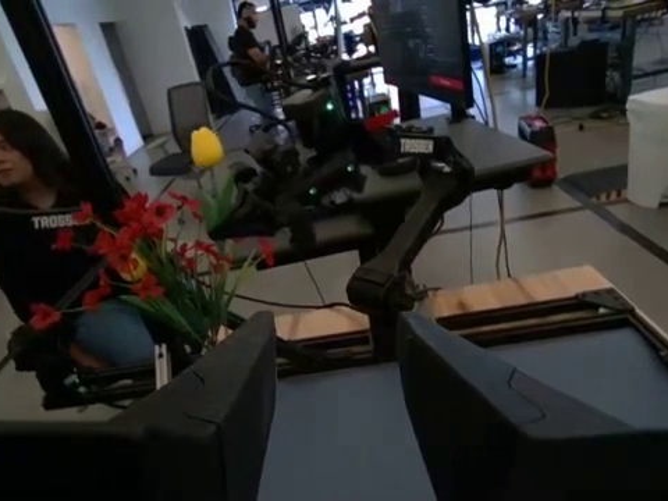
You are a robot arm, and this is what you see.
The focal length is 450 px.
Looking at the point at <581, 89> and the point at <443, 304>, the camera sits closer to the point at <443, 304>.
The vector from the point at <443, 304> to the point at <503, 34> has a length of five hundred eleven centimetres.
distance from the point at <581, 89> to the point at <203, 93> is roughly three hundred sixty-seven centimetres
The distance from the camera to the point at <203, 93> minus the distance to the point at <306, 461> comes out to three hundred eighteen centimetres.
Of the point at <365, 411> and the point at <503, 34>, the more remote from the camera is the point at <503, 34>.
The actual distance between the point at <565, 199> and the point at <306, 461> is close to two hundred ninety-six centimetres.
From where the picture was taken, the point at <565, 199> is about three hundred seven centimetres away.
